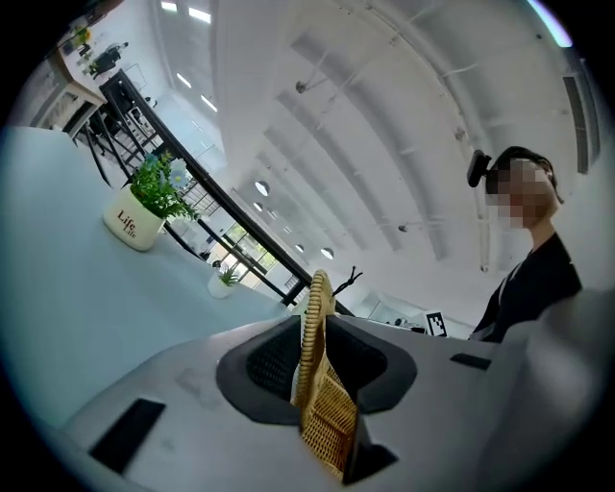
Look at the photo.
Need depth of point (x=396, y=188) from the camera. 2.62 meters
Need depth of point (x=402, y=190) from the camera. 2.55 meters
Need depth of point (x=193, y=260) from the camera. 0.37 meters
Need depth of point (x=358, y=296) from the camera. 4.49 meters
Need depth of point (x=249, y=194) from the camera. 6.02 meters
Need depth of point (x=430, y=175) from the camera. 1.92 meters
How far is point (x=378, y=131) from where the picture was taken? 1.90 meters
